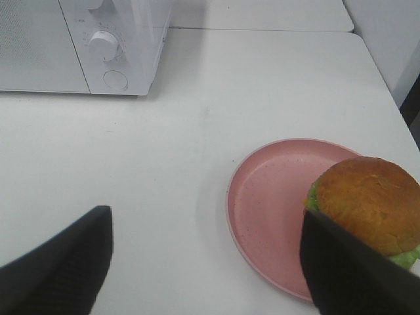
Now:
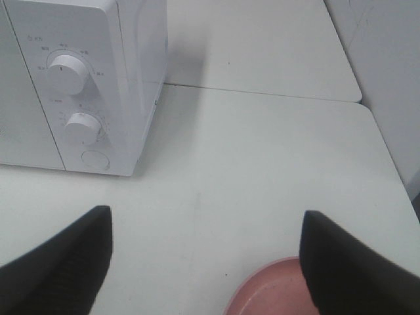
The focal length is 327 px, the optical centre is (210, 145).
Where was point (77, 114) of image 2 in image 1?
[98, 32]
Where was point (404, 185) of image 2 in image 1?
[391, 92]
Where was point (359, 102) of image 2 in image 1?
[351, 31]
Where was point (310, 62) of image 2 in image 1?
[304, 1]
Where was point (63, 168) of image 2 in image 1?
[89, 91]
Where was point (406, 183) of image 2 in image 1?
[392, 90]
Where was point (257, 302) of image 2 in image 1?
[260, 177]
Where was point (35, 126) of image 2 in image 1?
[63, 49]
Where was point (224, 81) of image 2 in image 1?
[224, 21]
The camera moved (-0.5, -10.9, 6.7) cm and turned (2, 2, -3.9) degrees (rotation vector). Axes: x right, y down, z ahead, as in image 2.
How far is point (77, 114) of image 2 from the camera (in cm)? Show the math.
Same point in image 1: (98, 32)
Lens distortion: small
Corrected for the turn = (98, 32) rotated by (-2, -2, 3.9) degrees = (94, 36)
Disparity in y = 36 - 114 = -78 px
Pixels from centre = 36 - 145 = -109 px
Depth = (focal length * move down - pixels from centre * move ahead) / disparity = (327 * (-10.9) - (-109) * 6.7) / (-78) = (-3564.3 - (-730.3)) / (-78) = -2834 / (-78) = 36.3 cm
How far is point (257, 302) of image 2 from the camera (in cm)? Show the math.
Same point in image 1: (260, 177)
Lens distortion: small
Corrected for the turn = (260, 177) rotated by (-2, -2, 3.9) degrees = (246, 191)
Disparity in y = 191 - 302 = -111 px
Pixels from centre = 191 - 145 = 46 px
Depth = (focal length * move down - pixels from centre * move ahead) / disparity = (327 * (-10.9) - 46 * 6.7) / (-111) = (-3564.3 - 308.2) / (-111) = -3872.5 / (-111) = 34.9 cm
